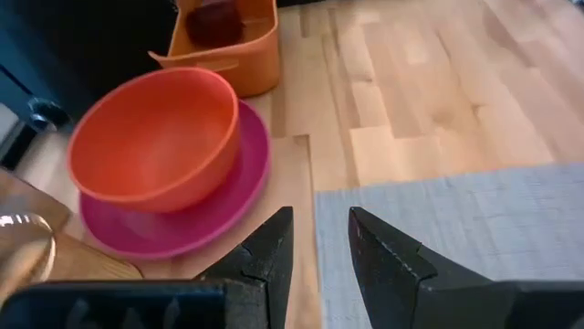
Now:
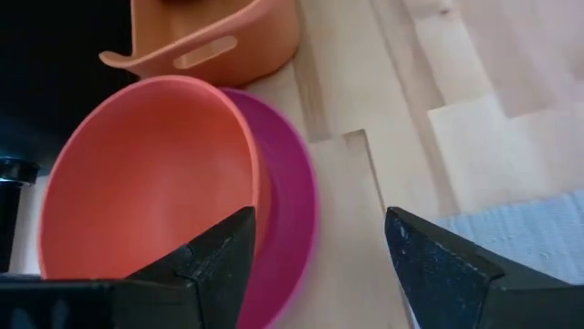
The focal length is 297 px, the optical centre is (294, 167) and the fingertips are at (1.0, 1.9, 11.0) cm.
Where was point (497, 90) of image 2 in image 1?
[391, 123]
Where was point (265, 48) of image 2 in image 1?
[256, 76]
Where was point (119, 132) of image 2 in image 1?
[147, 97]
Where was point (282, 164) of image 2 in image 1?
[249, 143]
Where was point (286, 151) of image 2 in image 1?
[254, 135]
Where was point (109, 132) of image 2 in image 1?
[141, 93]
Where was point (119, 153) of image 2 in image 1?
[141, 111]
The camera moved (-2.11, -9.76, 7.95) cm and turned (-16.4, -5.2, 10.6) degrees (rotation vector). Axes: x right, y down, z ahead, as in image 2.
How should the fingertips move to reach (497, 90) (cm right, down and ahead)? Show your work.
Match in image 1: (391, 123)
Lens distortion: small
Corrected for the turn = (391, 123) rotated by (16.4, 5.2, -10.6) degrees = (414, 3)
Shift in y = 3 - 90 = -87 px
Pixels from centre = 3 - 167 = -164 px
Depth = (focal length · move down - pixels from centre · move ahead) / shift = (297 · (-9.76) - (-164) · 7.95) / (-87) = (-2898.72 - (-1303.8)) / (-87) = -1594.92 / (-87) = 18.3 cm
Right of the camera ≈ 12.7 cm
Down from the camera ≈ -4.8 cm
Offset = (right, down, depth) - fingertips = (12.7, -4.8, 18.3) - (1.0, 1.9, 11.0) = (11.7, -6.7, 7.3) cm
Between the fingers? no
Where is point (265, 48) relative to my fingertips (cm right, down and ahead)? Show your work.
Match in image 1: (256, 76)
Lens distortion: small
Corrected for the turn = (256, 76) rotated by (16.4, 5.2, -10.6) degrees = (253, -19)
Shift in y = -19 - 48 = -67 px
Pixels from centre = -19 - 167 = -186 px
Depth = (focal length · move down - pixels from centre · move ahead) / shift = (297 · (-9.76) - (-186) · 7.95) / (-67) = (-2898.72 - (-1478.7)) / (-67) = -1420.02 / (-67) = 21.2 cm
Right of the camera = (x - centre x) · depth / focal length = (265 - 294) · 21.2 / 297 = -2.1 cm
Down from the camera = (y - centre y) · depth / focal length = (48 - 167) · 21.2 / 297 = -8.5 cm
Offset = (right, down, depth) - fingertips = (-2.1, -8.5, 21.2) - (1.0, 1.9, 11.0) = (-3.1, -10.4, 10.2) cm
Between the fingers? no
